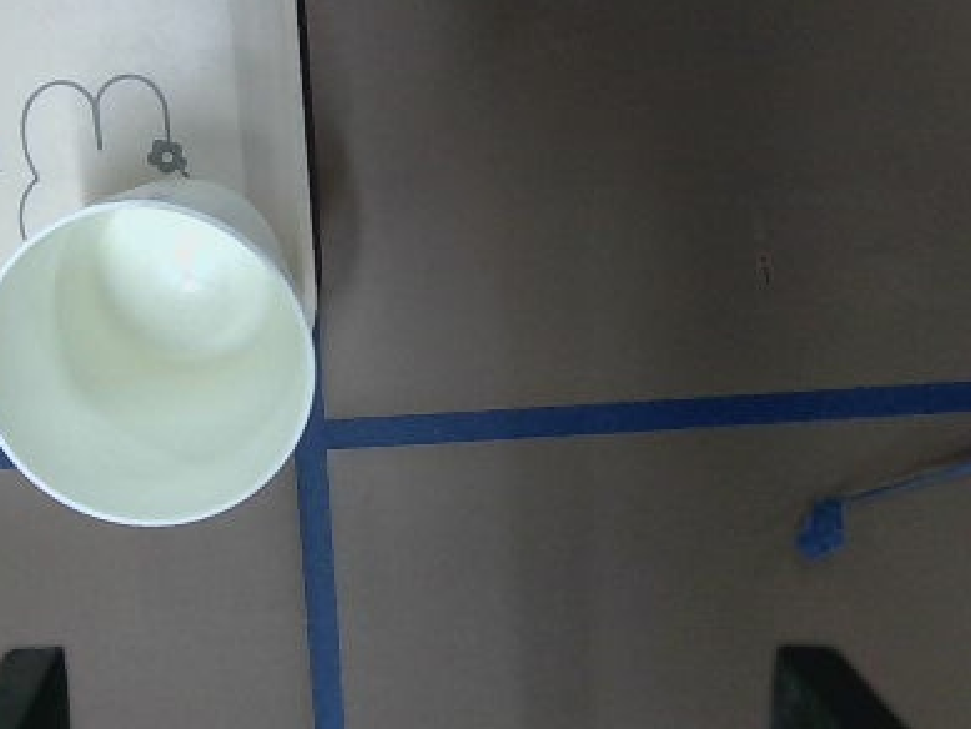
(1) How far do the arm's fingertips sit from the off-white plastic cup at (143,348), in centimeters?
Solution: The gap is 20.1 cm.
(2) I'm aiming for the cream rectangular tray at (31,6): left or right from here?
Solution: Left, that's it.
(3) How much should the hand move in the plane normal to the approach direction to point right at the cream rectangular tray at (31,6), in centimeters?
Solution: Move 9.9 cm left and 10.7 cm up.
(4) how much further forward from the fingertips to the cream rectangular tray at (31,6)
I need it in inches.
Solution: 6.8 in along the approach axis.
